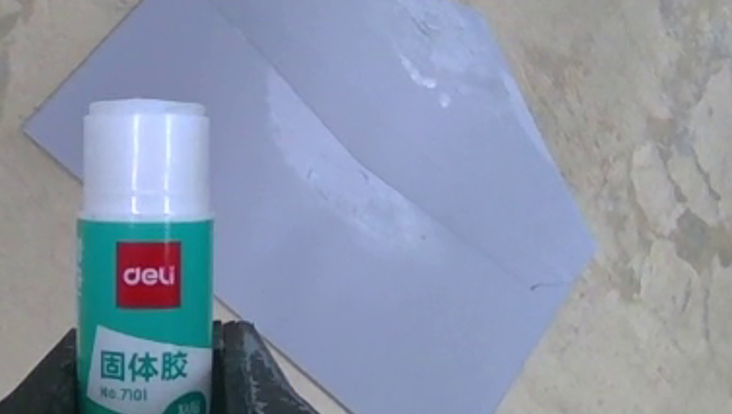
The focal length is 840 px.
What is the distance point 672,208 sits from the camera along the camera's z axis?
1.407 feet

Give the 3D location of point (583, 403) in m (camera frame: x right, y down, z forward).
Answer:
(0.092, 0.085, 0.386)

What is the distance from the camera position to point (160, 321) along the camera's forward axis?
10.7 cm

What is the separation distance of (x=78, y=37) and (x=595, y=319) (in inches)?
10.09

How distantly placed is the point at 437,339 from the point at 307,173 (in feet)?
0.287

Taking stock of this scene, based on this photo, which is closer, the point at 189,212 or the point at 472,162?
the point at 189,212

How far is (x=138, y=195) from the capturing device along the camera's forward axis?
10.6 cm

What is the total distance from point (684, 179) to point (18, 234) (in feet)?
1.029

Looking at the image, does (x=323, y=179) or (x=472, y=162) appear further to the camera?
(x=472, y=162)

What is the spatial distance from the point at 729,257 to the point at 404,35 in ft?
0.648

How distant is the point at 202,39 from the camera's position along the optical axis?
1.102 feet

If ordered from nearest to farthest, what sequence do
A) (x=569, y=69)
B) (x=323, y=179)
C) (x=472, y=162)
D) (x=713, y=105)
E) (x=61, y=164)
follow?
(x=61, y=164)
(x=323, y=179)
(x=472, y=162)
(x=569, y=69)
(x=713, y=105)

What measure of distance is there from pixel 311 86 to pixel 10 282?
146mm

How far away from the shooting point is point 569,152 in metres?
0.410

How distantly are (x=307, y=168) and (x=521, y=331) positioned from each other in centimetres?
11.8

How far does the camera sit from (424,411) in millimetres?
350

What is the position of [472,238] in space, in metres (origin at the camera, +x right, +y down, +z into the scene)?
(0.043, 0.013, 0.371)

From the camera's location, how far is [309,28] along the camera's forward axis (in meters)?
0.354

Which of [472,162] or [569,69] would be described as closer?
[472,162]

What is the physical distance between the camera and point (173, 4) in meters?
0.334

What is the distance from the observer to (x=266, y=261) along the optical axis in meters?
0.331

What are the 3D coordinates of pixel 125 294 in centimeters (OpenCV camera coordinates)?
(-3.2, 1.2, 10.6)

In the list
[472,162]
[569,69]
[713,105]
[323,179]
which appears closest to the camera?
[323,179]
